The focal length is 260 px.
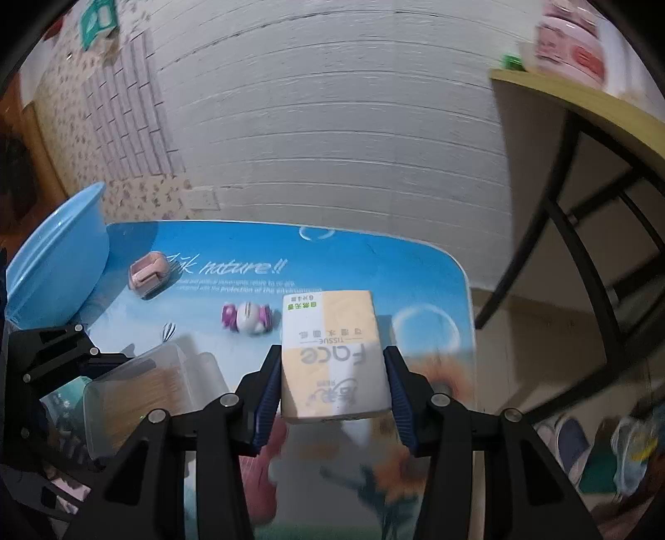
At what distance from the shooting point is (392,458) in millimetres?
112

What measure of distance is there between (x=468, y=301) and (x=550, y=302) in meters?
0.883

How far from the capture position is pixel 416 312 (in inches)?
6.97

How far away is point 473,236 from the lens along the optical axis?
0.638m

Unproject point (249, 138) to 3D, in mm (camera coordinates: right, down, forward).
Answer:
(-231, -408, 594)

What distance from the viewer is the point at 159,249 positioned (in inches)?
9.77

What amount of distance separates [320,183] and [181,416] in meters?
0.676

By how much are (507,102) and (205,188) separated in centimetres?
93.4

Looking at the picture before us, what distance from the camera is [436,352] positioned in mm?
155

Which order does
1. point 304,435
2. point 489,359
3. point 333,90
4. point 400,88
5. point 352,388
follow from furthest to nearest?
1. point 489,359
2. point 333,90
3. point 400,88
4. point 304,435
5. point 352,388

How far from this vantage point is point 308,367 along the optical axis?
0.344ft

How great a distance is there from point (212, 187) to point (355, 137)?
1.714 feet

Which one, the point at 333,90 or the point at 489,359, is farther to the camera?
the point at 489,359

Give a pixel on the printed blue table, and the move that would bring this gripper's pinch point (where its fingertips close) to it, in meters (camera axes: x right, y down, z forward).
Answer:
(374,258), offset (0.035, -0.060, 0.088)

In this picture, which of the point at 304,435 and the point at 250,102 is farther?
the point at 250,102

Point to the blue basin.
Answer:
(58, 258)

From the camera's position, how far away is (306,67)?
1.364ft

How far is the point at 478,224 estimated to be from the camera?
60.4cm

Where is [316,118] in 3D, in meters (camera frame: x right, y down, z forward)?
(-0.039, -0.401, 0.517)
